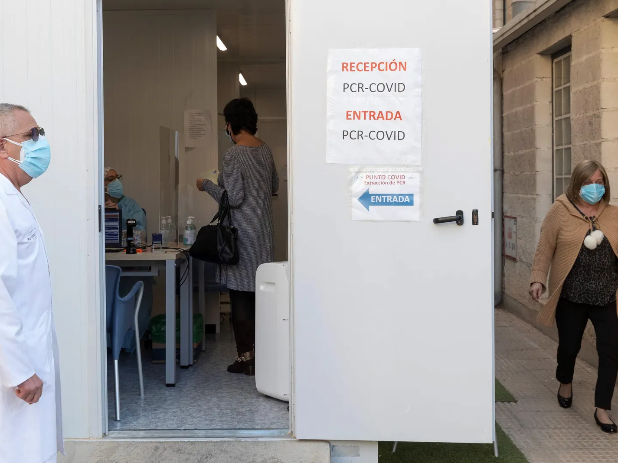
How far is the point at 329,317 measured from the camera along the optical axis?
3626 mm

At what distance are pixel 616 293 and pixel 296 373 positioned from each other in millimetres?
2053

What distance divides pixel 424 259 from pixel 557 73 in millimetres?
4487

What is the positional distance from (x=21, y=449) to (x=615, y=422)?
353 cm

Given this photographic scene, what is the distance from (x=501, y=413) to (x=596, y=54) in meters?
2.95

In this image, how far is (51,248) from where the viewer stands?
12.0 feet

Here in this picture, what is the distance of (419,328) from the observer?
3.62 metres

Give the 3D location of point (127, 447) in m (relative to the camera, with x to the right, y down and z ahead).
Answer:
(-0.87, 1.03, 3.62)

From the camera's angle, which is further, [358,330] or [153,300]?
[153,300]

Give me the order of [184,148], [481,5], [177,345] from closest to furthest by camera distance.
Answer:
[481,5]
[177,345]
[184,148]

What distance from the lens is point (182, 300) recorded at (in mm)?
5497

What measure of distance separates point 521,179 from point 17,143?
6.30 m

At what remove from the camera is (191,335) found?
5447mm

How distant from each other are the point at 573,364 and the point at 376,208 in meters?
2.05

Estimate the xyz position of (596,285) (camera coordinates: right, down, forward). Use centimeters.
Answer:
(169, 32, 448)

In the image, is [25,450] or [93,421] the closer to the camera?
[25,450]

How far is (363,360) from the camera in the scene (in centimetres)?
363

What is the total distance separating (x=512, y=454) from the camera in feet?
13.3

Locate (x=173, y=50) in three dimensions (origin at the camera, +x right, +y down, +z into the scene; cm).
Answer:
(-126, -169, 708)

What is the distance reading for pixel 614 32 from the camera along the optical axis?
5.78 m

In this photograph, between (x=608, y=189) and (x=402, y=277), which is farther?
(x=608, y=189)

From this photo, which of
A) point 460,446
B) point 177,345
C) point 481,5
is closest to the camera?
point 481,5

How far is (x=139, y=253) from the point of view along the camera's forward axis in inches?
199
